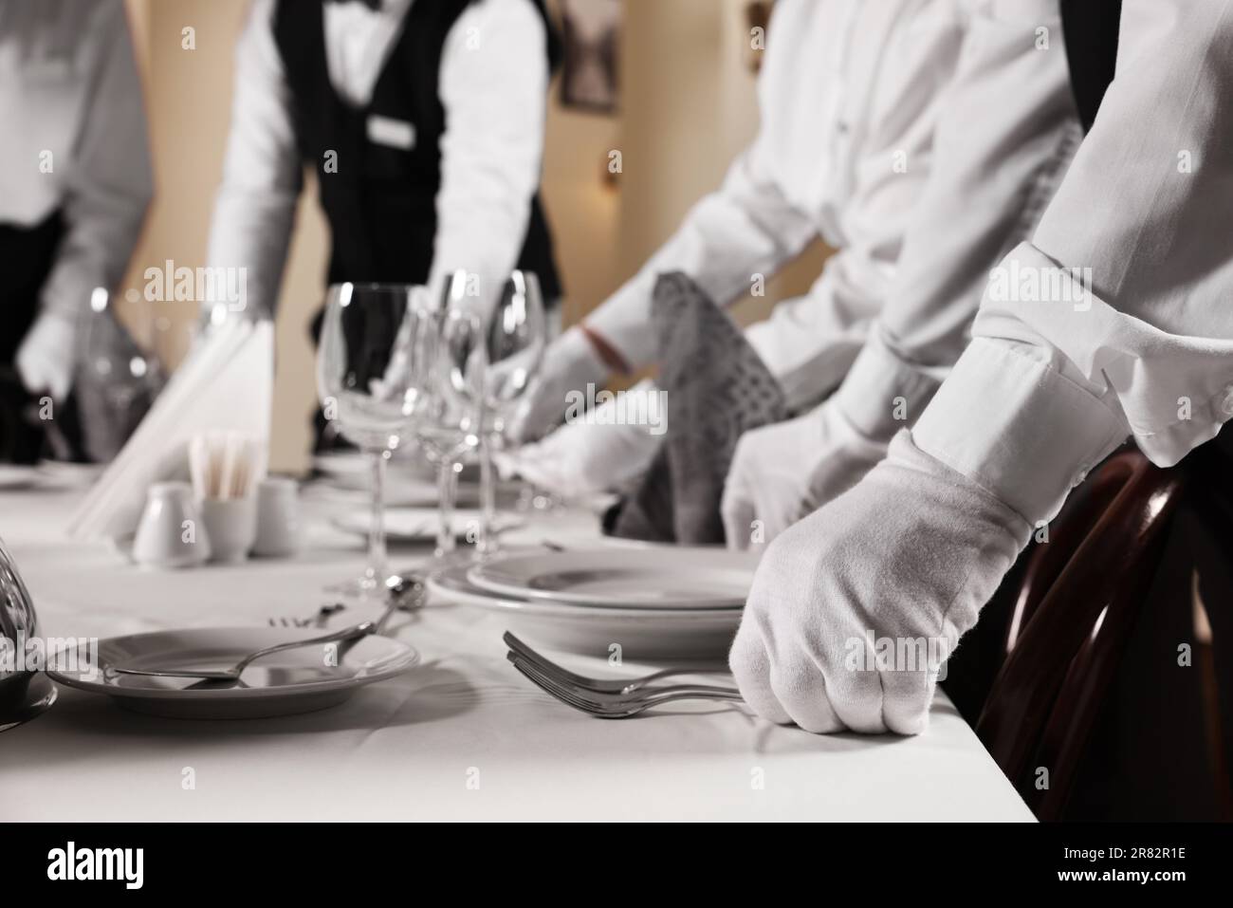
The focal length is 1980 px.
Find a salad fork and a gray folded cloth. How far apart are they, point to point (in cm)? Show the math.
Salad fork: pixel (620, 699), depth ≈ 90.5 cm
Gray folded cloth: pixel (695, 418), depth ≈ 144.3 cm
Difference across the image ≈ 14.9 cm
Depth difference = 144.3 − 90.5 = 53.8 cm
Distance = √(difference across the image² + depth difference²) = √(14.9² + 53.8²) = 55.8 cm
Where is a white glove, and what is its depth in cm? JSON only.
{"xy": [874, 596], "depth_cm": 86.4}
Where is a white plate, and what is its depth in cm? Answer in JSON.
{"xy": [225, 649], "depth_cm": 96.6}
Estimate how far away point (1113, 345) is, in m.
0.912
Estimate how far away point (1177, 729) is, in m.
1.325
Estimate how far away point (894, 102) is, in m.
1.995
